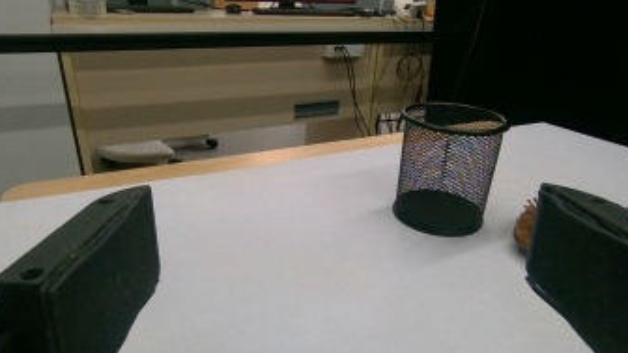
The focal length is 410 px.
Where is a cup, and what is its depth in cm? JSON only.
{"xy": [447, 169], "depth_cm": 32.9}
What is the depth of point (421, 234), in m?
0.356
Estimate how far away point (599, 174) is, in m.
0.493
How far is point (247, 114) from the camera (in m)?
1.590
